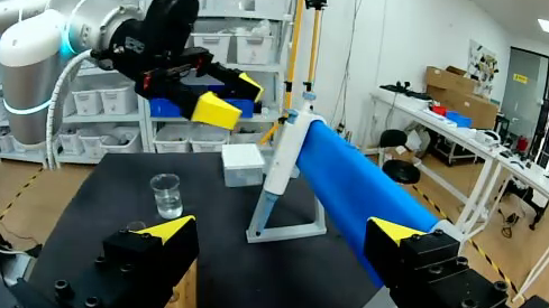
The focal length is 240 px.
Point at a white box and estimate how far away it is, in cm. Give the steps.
Pixel: (241, 160)
Edges: (223, 165), (263, 165)
Size in the image = 263 - 223 = 40 px
True size: about 10.0 cm
Depth = focal length * true size / size in the image = 240 * 10.0 / 40 = 60.0 cm
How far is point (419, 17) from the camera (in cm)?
249.7
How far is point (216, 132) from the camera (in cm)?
211.9
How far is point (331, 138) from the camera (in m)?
0.264
